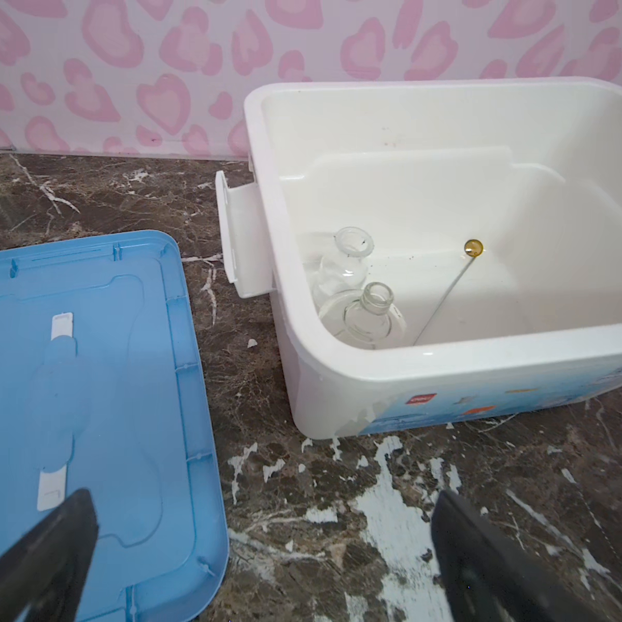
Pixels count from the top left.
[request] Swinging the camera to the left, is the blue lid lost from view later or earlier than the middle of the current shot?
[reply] later
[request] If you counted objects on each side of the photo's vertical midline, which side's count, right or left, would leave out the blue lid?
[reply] right
